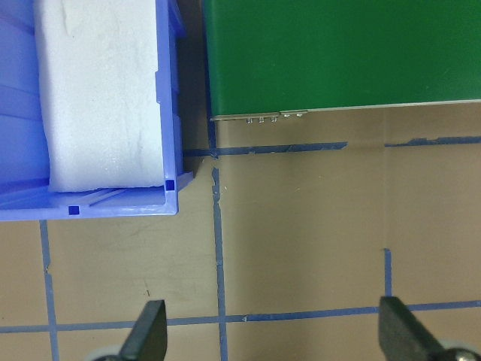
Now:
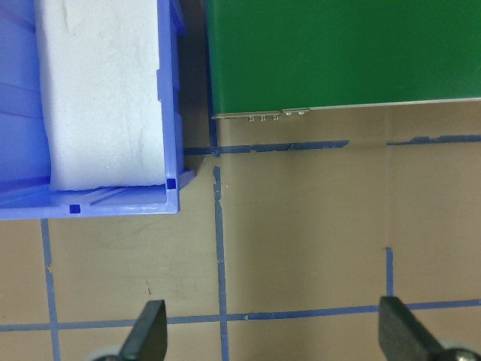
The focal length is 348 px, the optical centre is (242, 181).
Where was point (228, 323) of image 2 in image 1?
[227, 324]
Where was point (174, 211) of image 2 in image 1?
[173, 212]
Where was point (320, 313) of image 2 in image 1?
[319, 315]
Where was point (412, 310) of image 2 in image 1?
[412, 311]
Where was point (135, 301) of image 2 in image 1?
[134, 303]
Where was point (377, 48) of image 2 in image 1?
[375, 50]
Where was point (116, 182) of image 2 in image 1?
[115, 183]
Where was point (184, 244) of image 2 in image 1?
[183, 245]
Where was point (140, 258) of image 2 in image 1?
[139, 259]
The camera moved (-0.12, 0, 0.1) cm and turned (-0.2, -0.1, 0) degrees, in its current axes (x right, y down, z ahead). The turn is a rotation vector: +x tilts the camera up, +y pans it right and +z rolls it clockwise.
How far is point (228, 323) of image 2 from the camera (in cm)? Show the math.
Match in image 1: (227, 324)
Lens distortion: small
With the camera's turn undone = (227, 324) rotated by (0.2, 0.1, 0) degrees = (228, 323)
Shift in x = 228 - 228 = 0 px, too small to triangulate
Depth ≈ 49.6 cm
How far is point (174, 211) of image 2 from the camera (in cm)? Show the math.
Match in image 1: (173, 212)
Lens distortion: small
With the camera's turn undone = (173, 212) rotated by (0.2, 0.1, 0) degrees = (174, 211)
Shift in x = 174 - 174 = 0 px, too small to triangulate
Depth ≈ 33.7 cm
